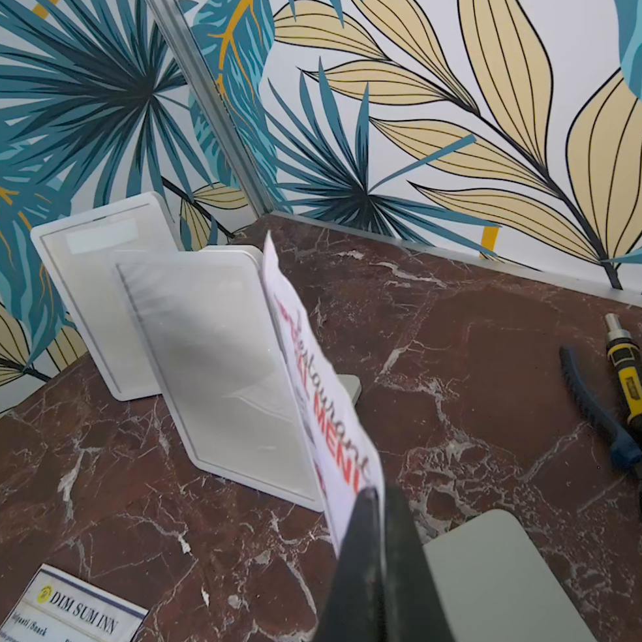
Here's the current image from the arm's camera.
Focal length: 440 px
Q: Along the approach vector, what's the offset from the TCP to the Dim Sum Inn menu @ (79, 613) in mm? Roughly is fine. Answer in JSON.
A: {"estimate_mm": 141}
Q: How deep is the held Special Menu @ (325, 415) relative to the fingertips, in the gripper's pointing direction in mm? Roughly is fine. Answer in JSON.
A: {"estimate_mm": 17}
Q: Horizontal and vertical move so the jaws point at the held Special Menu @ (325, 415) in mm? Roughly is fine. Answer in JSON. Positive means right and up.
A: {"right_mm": -13, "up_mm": 8}
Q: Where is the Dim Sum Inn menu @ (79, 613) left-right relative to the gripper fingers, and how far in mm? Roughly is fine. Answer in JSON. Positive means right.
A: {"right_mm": -251}
